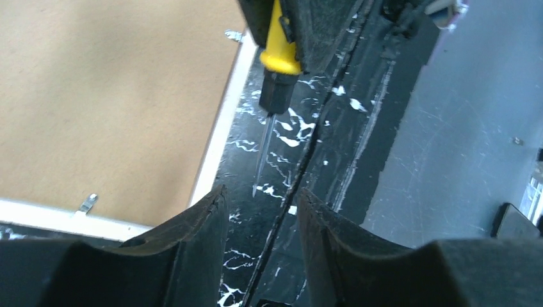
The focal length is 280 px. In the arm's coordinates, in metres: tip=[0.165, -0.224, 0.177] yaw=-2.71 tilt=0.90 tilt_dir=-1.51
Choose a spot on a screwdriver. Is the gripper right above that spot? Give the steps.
Screwdriver: at (278, 57)
Going straight down, the gripper lands at: (205, 165)
Gap right in the picture ~ -0.013 m, after correcting for the viewing angle (in raw pixels, the point is right of the landing spot)
Gap up in the picture ~ 0.057 m
Picture right, in the arm's axes = (cos(yaw), sin(yaw)) = (cos(-2.71), sin(-2.71)) = (-0.908, -0.418)
Picture up, in the arm's axes = (-sin(yaw), cos(yaw)) = (0.418, -0.908)
Move = gap right * picture right + gap up * picture up = -0.013 * (-0.908, -0.418) + 0.057 * (0.418, -0.908) = (0.036, -0.046) m
Target = tip + move = (0.165, -0.224) + (0.036, -0.046) = (0.201, -0.270) m
Length of the move = sqrt(0.036**2 + (-0.046)**2) = 0.058 m
Lined up (within 0.02 m)? 0.058 >= 0.02, so no
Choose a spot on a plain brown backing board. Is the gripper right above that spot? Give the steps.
Plain brown backing board: at (116, 65)
Going straight down, the gripper lands at: (205, 165)
Gap right in the picture ~ -0.079 m
Gap up in the picture ~ 0.095 m
Picture right, in the arm's axes = (cos(yaw), sin(yaw)) = (cos(-2.71), sin(-2.71)) = (-0.908, -0.418)
Picture up, in the arm's axes = (-sin(yaw), cos(yaw)) = (0.418, -0.908)
Move = gap right * picture right + gap up * picture up = -0.079 * (-0.908, -0.418) + 0.095 * (0.418, -0.908) = (0.111, -0.053) m
Target = tip + move = (0.165, -0.224) + (0.111, -0.053) = (0.276, -0.277) m
Length of the move = sqrt(0.111**2 + (-0.053)**2) = 0.123 m
Lined up (within 0.02 m)? 0.123 >= 0.02, so no
